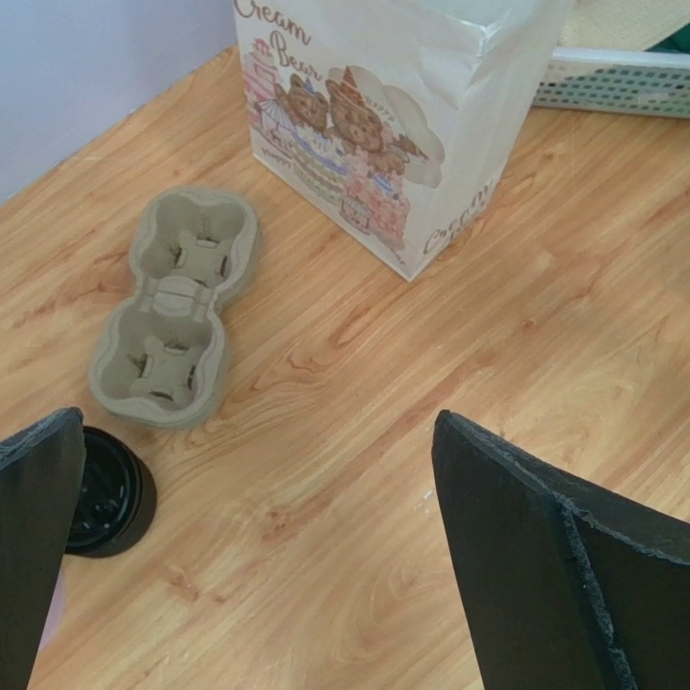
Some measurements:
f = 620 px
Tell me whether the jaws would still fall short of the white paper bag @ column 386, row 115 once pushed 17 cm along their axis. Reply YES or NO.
YES.

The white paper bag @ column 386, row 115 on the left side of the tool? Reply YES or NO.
NO.

